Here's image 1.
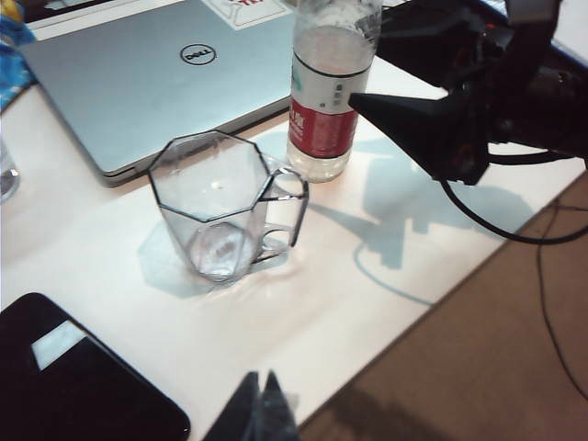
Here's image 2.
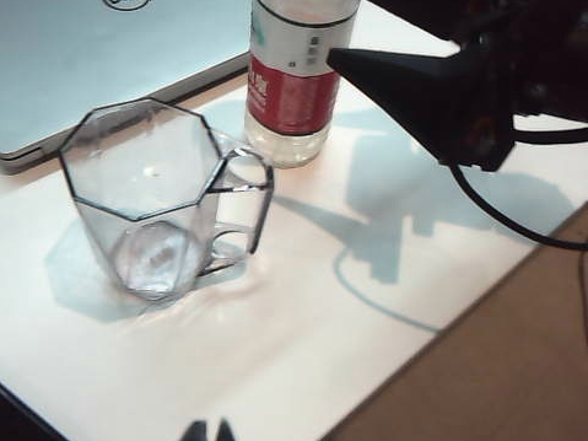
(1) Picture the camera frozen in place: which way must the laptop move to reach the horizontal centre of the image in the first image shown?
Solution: right
